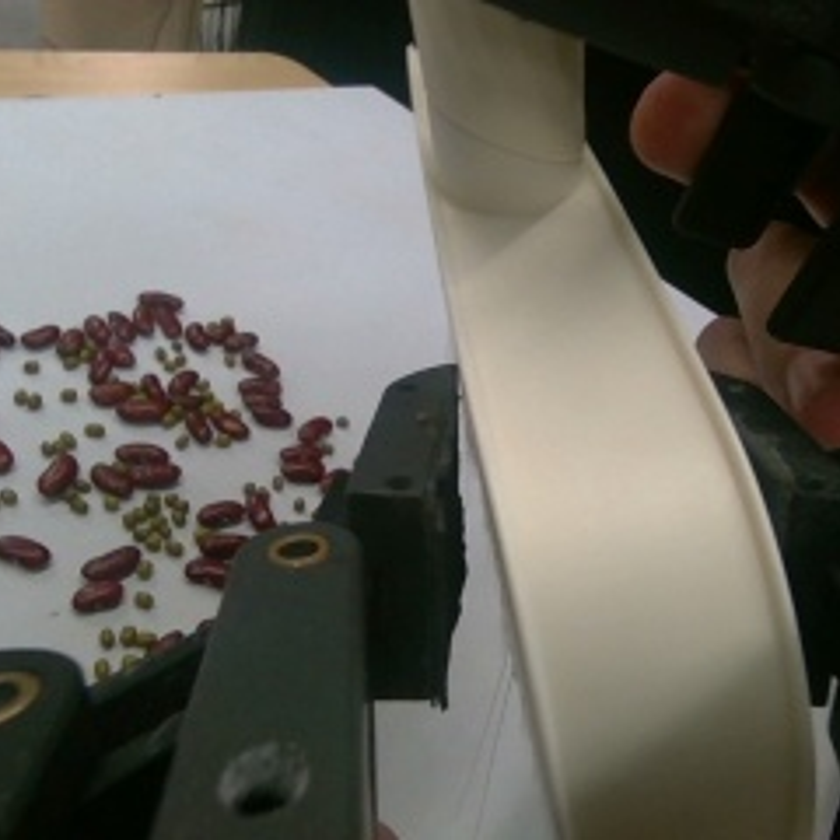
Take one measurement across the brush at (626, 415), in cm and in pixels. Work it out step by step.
Real size ≈ 2.6 cm
Edges: (478, 447), (718, 397)
Size in the image = √((718 − 478)² + (447 − 397)²) = 245 px
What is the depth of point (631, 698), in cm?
6.6
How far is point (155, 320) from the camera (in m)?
0.31
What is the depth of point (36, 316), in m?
0.29
